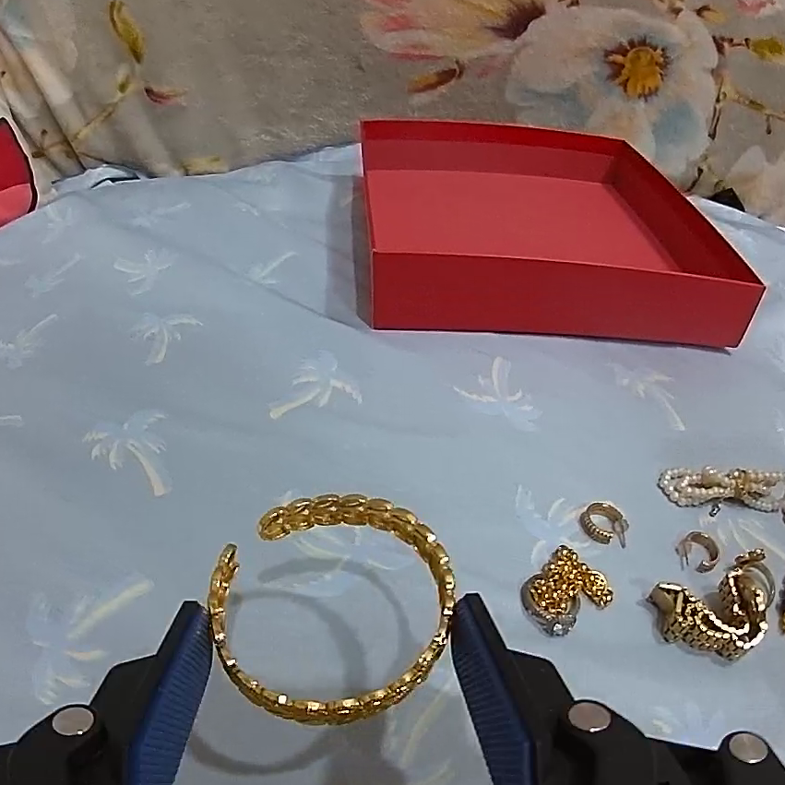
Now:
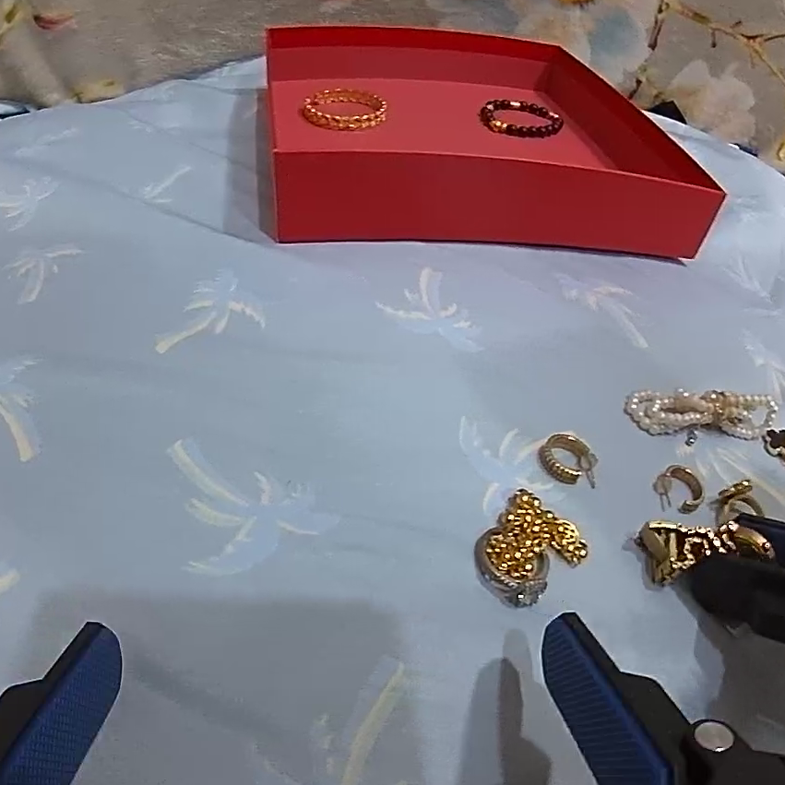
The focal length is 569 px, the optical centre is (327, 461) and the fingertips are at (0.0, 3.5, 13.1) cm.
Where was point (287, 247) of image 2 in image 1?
[380, 333]
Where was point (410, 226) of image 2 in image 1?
[486, 319]
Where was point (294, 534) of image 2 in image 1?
[378, 569]
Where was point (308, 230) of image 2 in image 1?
[399, 319]
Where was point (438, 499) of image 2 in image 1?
[494, 549]
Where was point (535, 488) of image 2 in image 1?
[574, 545]
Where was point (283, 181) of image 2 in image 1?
[380, 276]
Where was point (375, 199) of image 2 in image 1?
[457, 298]
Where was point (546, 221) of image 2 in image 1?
[604, 316]
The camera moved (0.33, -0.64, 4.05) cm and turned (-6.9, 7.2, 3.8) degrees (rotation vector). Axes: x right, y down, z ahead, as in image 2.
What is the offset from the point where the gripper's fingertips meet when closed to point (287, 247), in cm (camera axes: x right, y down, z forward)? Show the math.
Same point in image 1: (380, 333)
Lens distortion: too large to triangulate
Depth ≈ 24.4 cm
Right of the camera ≈ -1.8 cm
Down from the camera ≈ -9.7 cm
Offset = (right, down, depth) − fingertips = (-1.8, -9.7, 24.4) − (0.0, 3.5, 13.1) = (-1.8, -13.2, 11.3) cm
Between the fingers? no
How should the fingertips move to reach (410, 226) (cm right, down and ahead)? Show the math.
Same point in image 1: (486, 319)
Lens distortion: too large to triangulate
Depth ≈ 24.6 cm
Right of the camera ≈ 3.8 cm
Down from the camera ≈ -10.9 cm
Offset = (right, down, depth) − fingertips = (3.8, -10.9, 24.6) − (0.0, 3.5, 13.1) = (3.8, -14.4, 11.5) cm
Between the fingers? no
